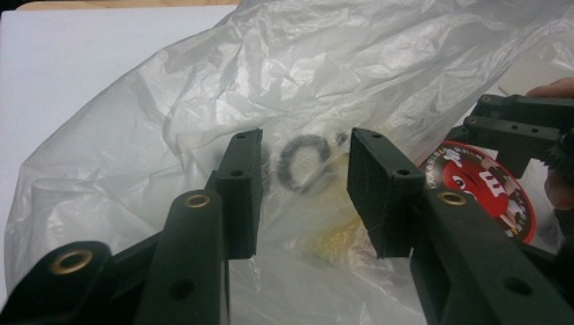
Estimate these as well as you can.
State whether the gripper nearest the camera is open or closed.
The gripper is open, with a gap between its two fingers.
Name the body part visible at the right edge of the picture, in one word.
Hand
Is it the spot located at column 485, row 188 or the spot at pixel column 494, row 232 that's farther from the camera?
the spot located at column 485, row 188
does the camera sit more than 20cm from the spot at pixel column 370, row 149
no
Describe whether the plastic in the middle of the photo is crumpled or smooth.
The plastic is crumpled.
